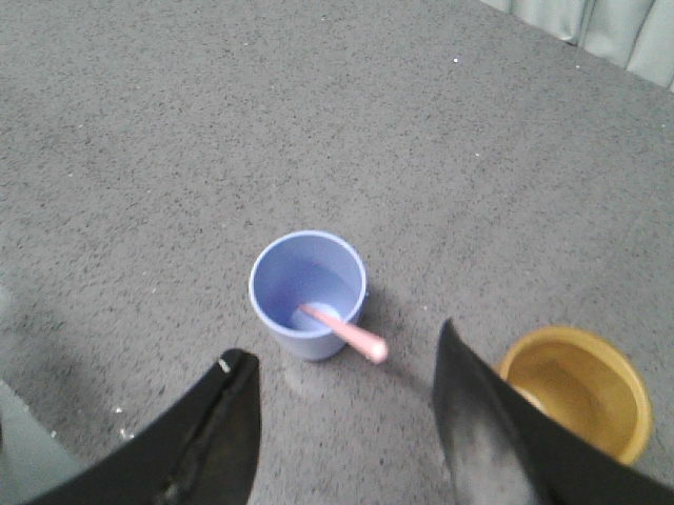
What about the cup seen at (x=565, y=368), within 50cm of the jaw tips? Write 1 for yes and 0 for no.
1
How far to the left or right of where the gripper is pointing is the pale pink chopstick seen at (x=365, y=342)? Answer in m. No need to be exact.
0.01m right, more or less.
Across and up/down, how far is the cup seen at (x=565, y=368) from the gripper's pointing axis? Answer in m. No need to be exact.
Move the gripper 0.15m right and 0.13m down.
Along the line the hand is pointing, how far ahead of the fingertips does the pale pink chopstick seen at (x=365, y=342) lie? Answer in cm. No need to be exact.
12cm along the approach axis.
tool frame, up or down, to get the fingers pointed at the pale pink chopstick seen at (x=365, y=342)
Shift down.
